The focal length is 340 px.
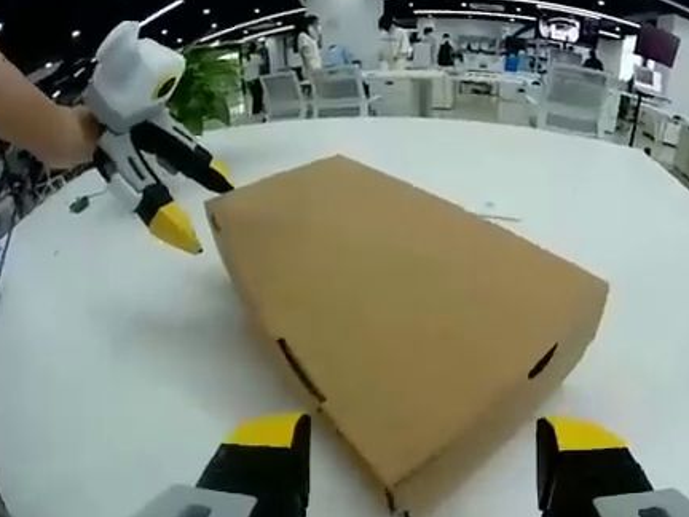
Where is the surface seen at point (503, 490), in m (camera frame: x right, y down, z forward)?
(0.083, 0.134, 0.143)

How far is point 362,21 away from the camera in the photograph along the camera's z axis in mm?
4451

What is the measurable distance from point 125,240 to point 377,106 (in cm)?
285.6

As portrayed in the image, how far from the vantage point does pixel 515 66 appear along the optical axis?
4167 mm

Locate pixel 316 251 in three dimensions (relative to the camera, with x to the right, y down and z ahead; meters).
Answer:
(-0.016, -0.004, 0.199)

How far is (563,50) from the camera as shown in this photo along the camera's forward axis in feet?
7.17

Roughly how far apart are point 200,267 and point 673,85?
5.96 metres

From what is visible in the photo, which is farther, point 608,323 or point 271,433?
point 608,323

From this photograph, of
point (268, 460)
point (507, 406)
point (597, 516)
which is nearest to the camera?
point (597, 516)

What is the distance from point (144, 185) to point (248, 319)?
15.0 centimetres

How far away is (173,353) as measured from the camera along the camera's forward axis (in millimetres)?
272

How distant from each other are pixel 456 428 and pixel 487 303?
64mm

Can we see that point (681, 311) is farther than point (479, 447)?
Yes

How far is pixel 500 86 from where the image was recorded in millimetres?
2505

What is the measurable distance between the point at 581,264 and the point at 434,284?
24.9 cm

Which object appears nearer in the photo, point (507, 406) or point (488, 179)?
point (507, 406)

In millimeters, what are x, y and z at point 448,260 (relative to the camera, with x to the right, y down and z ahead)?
(56, 1, 173)

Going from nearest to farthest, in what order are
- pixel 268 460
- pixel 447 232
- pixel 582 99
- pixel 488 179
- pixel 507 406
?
pixel 268 460 → pixel 507 406 → pixel 447 232 → pixel 488 179 → pixel 582 99

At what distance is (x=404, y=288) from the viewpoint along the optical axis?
0.16 m

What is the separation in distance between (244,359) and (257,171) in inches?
19.04

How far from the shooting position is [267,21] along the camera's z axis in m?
4.94

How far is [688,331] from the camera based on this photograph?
0.19 meters

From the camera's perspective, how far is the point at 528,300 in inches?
5.44
